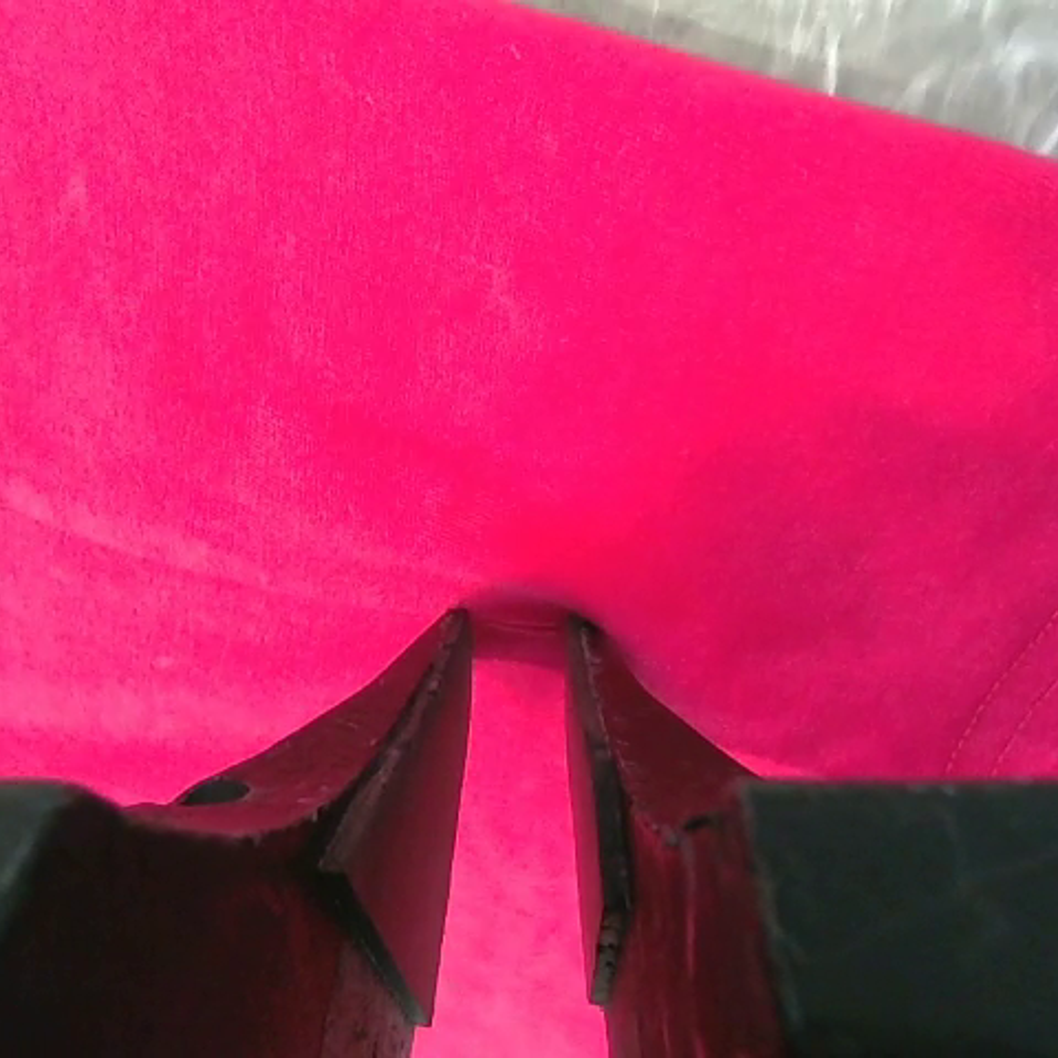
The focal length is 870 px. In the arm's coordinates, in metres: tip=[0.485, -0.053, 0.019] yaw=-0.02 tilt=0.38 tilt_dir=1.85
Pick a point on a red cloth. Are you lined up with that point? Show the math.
Red cloth: at (261, 331)
Going straight down, the gripper lands at: (516, 627)
Gap right in the image ≈ -0.037 m
Gap up in the image ≈ 0.051 m
Image right, in the arm's axes = (cos(yaw), sin(yaw)) = (cos(-0.02), sin(-0.02)) = (1.000, -0.020)
Image up, in the arm's axes = (-sin(yaw), cos(yaw)) = (0.020, 1.000)
Move = gap right × image right + gap up × image up = -0.037 × (1.000, -0.020) + 0.051 × (0.020, 1.000) = (-0.036, 0.052) m
Target = tip + move = (0.485, -0.053) + (-0.036, 0.052) = (0.449, -0.001) m
Length of the move = √((-0.036)² + 0.052²) = 0.063 m
Lined up (within 0.02 m)? 0.063 ≥ 0.02, so no
